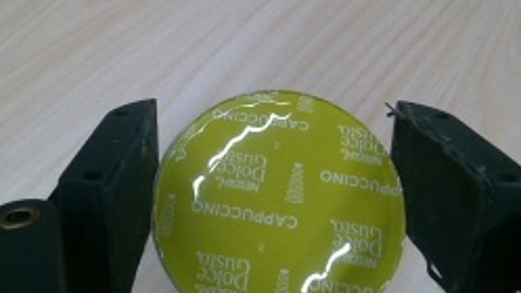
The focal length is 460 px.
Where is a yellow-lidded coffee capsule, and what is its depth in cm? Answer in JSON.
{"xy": [281, 218], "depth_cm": 8.6}
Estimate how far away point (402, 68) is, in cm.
20.9
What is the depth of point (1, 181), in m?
0.178
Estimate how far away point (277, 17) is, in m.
0.222
